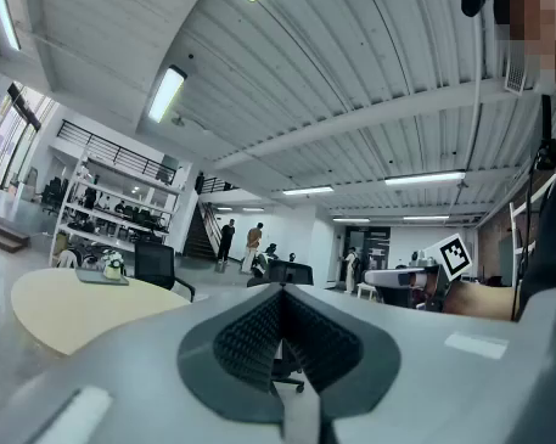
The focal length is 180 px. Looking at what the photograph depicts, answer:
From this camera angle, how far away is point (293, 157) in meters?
3.24

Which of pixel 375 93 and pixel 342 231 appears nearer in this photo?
pixel 375 93

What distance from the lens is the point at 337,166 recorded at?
125.50 inches

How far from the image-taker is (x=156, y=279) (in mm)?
1682

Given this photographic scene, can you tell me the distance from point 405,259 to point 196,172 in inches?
224.99

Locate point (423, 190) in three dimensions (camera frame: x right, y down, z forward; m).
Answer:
(3.094, -0.571, 3.228)

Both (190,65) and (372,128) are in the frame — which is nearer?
(190,65)

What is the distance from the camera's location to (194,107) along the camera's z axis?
2.23 metres

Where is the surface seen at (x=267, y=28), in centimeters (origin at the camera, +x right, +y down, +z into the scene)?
(-9.7, -155.7, 99.4)

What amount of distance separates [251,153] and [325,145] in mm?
1274

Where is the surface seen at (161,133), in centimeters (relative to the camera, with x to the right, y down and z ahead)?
(-241.2, -173.9, 308.5)

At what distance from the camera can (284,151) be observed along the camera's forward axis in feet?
10.03

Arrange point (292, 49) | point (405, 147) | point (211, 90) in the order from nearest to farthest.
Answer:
point (292, 49) → point (211, 90) → point (405, 147)

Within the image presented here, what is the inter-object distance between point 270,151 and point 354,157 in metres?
1.40

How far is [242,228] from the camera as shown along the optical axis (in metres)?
6.09

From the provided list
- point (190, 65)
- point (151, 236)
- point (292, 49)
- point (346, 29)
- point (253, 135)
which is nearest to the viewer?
point (346, 29)

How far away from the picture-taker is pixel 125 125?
8.774 feet

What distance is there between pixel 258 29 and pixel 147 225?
3337 mm

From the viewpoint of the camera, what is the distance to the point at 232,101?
78.98 inches

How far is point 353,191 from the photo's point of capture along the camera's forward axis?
384.3 cm

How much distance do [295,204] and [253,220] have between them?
1.50 meters

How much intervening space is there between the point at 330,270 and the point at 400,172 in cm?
330.7
